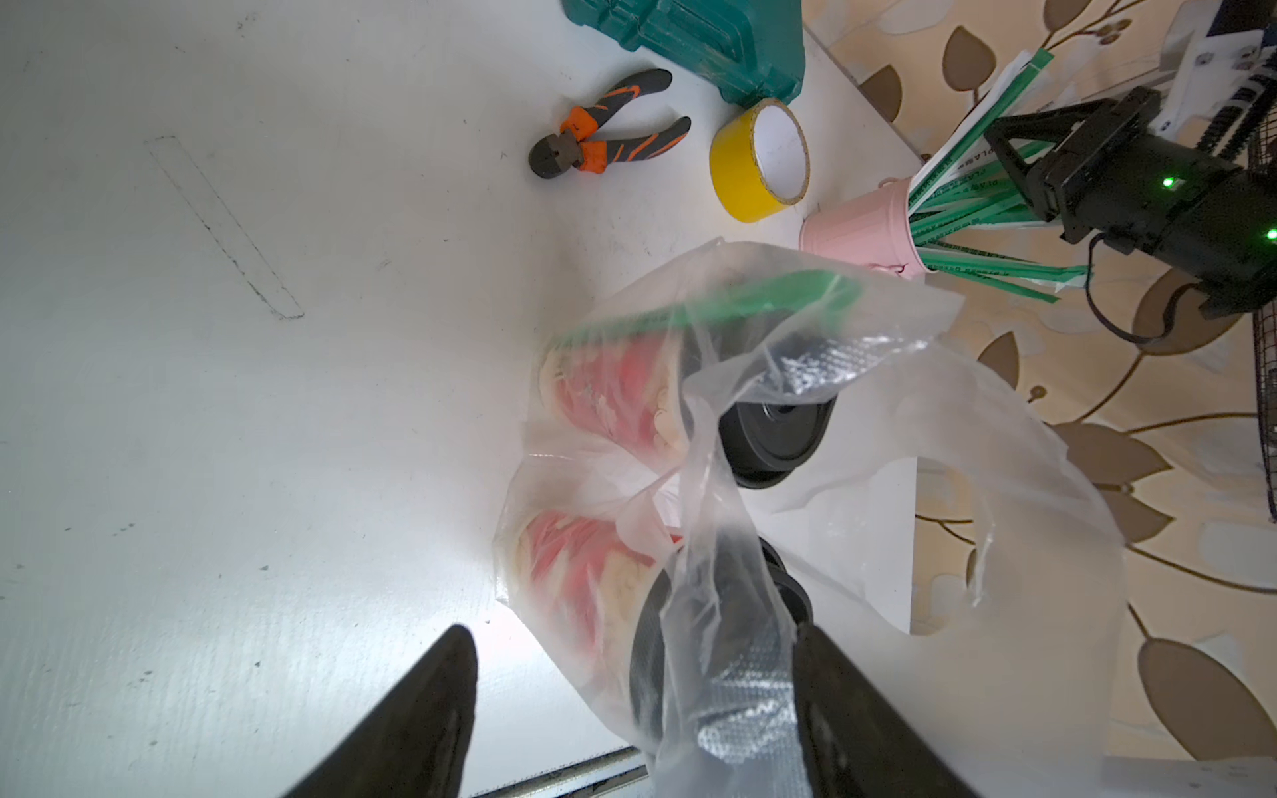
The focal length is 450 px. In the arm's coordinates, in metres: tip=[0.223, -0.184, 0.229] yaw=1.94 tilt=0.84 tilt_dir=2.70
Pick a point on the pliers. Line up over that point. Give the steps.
Pliers: at (561, 151)
Going straight down, the gripper lands at: (404, 511)
Gap right in the image ≈ 0.086 m
Gap up in the image ≈ 0.228 m
Image right, in the arm's axes = (cos(yaw), sin(yaw)) = (cos(1.94), sin(1.94)) = (-0.361, 0.933)
Image up, in the arm's axes = (-sin(yaw), cos(yaw)) = (-0.933, -0.361)
Move = gap right × image right + gap up × image up = 0.086 × (-0.361, 0.933) + 0.228 × (-0.933, -0.361) = (-0.244, -0.002) m
New position = tip + move = (0.223, -0.184) + (-0.244, -0.002) = (-0.021, -0.186) m
Length of the move = √((-0.244)² + (-0.002)²) = 0.244 m
Lined up to begin with (within 0.02 m)? 0.244 ≥ 0.02, so no
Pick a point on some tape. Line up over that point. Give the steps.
Tape: at (773, 156)
Going straight down, the gripper lands at: (404, 511)
Gap right in the image ≈ 0.297 m
Gap up in the image ≈ 0.289 m
Image right, in the arm's axes = (cos(yaw), sin(yaw)) = (cos(1.94), sin(1.94)) = (-0.361, 0.933)
Image up, in the arm's axes = (-sin(yaw), cos(yaw)) = (-0.933, -0.361)
Move = gap right × image right + gap up × image up = 0.297 × (-0.361, 0.933) + 0.289 × (-0.933, -0.361) = (-0.377, 0.173) m
New position = tip + move = (0.223, -0.184) + (-0.377, 0.173) = (-0.154, -0.011) m
Length of the move = √((-0.377)² + 0.173²) = 0.415 m
Lined up to begin with (within 0.02 m)? 0.415 ≥ 0.02, so no
